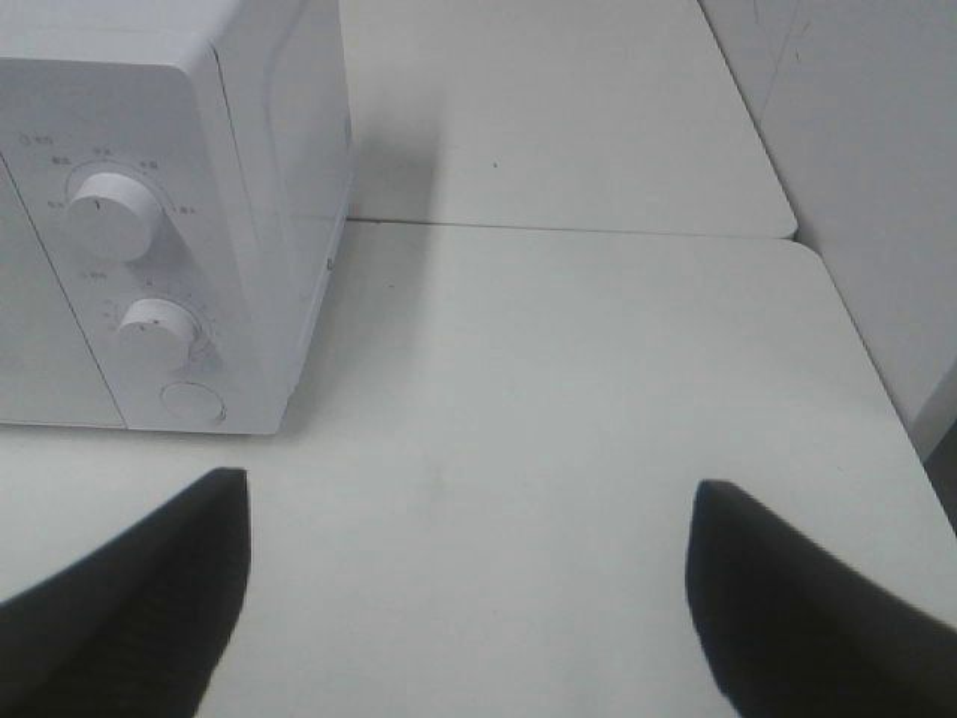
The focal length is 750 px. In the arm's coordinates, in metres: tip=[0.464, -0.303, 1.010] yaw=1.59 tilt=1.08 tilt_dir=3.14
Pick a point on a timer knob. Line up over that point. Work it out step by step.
Timer knob: at (157, 332)
Spot straight below the gripper: below the image
Gap right in the image ≈ -0.147 m
Gap up in the image ≈ 0.193 m
Image right, in the arm's axes = (cos(yaw), sin(yaw)) = (cos(1.59), sin(1.59)) = (-0.019, 1.000)
Image up, in the arm's axes = (-sin(yaw), cos(yaw)) = (-1.000, -0.019)
Move = gap right × image right + gap up × image up = -0.147 × (-0.019, 1.000) + 0.193 × (-1.000, -0.019) = (-0.190, -0.151) m
Target = tip + move = (0.464, -0.303) + (-0.190, -0.151) = (0.274, -0.454) m
Distance to move = √((-0.190)² + (-0.151)²) = 0.243 m
Lined up to begin with (within 0.02 m)? 0.243 ≥ 0.02, so no
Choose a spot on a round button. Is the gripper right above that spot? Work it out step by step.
Round button: at (114, 216)
Spot straight below the gripper: below the image
Gap right in the image ≈ -0.149 m
Gap up in the image ≈ 0.199 m
Image right, in the arm's axes = (cos(yaw), sin(yaw)) = (cos(1.59), sin(1.59)) = (-0.019, 1.000)
Image up, in the arm's axes = (-sin(yaw), cos(yaw)) = (-1.000, -0.019)
Move = gap right × image right + gap up × image up = -0.149 × (-0.019, 1.000) + 0.199 × (-1.000, -0.019) = (-0.196, -0.153) m
Target = tip + move = (0.464, -0.303) + (-0.196, -0.153) = (0.268, -0.456) m
Distance to move = √((-0.196)² + (-0.153)²) = 0.249 m
Lined up (within 0.02 m)? 0.249 ≥ 0.02, so no
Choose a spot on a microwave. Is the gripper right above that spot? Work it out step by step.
Microwave: at (177, 133)
Spot straight below the gripper: below the image
Gap right in the image ≈ -0.120 m
Gap up in the image ≈ 0.217 m
Image right, in the arm's axes = (cos(yaw), sin(yaw)) = (cos(1.59), sin(1.59)) = (-0.019, 1.000)
Image up, in the arm's axes = (-sin(yaw), cos(yaw)) = (-1.000, -0.019)
Move = gap right × image right + gap up × image up = -0.120 × (-0.019, 1.000) + 0.217 × (-1.000, -0.019) = (-0.215, -0.124) m
Target = tip + move = (0.464, -0.303) + (-0.215, -0.124) = (0.249, -0.427) m
Distance to move = √((-0.215)² + (-0.124)²) = 0.248 m
Lined up (within 0.02 m)? 0.248 ≥ 0.02, so no
